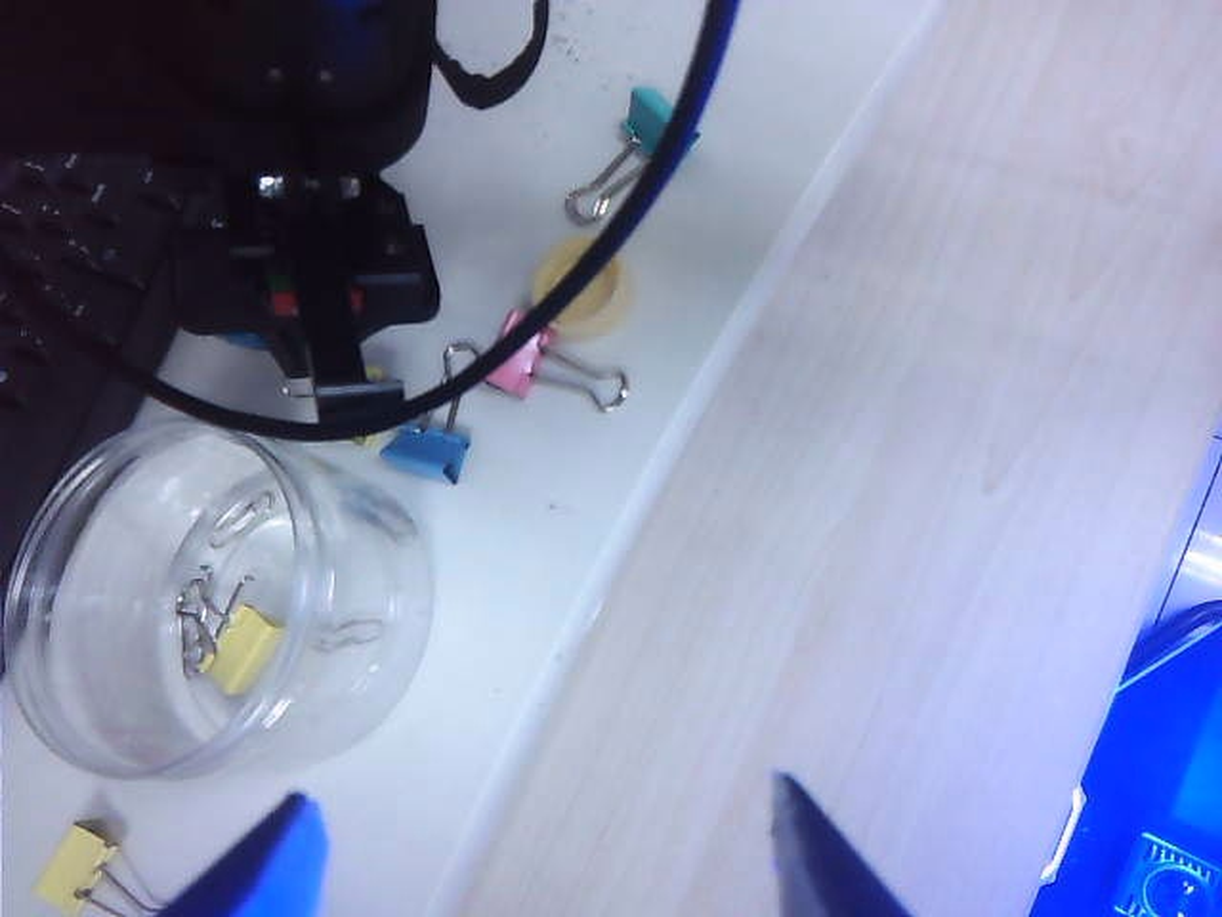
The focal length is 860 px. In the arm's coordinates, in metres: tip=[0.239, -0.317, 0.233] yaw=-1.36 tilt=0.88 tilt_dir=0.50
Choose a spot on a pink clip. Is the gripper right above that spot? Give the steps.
Pink clip: pixel (516, 373)
Going straight down, the gripper lands at: (811, 777)
Gap right in the image ≈ -0.081 m
Gap up in the image ≈ 0.126 m
Image right, in the arm's axes = (cos(yaw), sin(yaw)) = (cos(-1.36), sin(-1.36)) = (0.209, -0.978)
Image up, in the arm's axes = (-sin(yaw), cos(yaw)) = (0.978, 0.209)
Move = gap right * image right + gap up * image up = -0.081 * (0.209, -0.978) + 0.126 * (0.978, 0.209) = (0.106, 0.106) m
Target = tip + move = (0.239, -0.317) + (0.106, 0.106) = (0.345, -0.211) m
Length of the move = sqrt(0.106^2 + 0.106^2) = 0.150 m
Lined up (within 0.02 m)? 0.150 >= 0.02, so no
